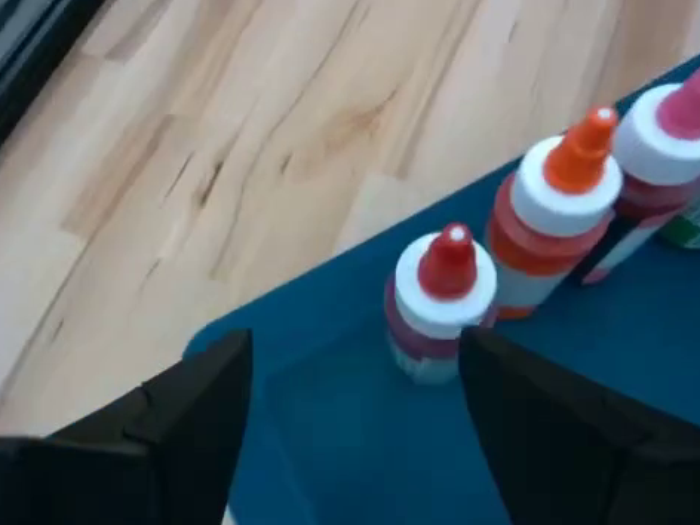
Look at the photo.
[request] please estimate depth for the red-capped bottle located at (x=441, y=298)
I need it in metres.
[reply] I'd estimate 0.127 m.
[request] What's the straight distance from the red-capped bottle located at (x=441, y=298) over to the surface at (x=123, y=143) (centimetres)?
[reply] Roughly 23.8 cm.
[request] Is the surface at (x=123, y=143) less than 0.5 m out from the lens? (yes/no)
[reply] Yes
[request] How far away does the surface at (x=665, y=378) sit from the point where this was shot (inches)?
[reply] About 8.2 in.
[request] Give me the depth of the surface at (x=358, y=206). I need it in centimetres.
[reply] Close to 25.2 cm.
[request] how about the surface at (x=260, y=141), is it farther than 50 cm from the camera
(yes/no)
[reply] No
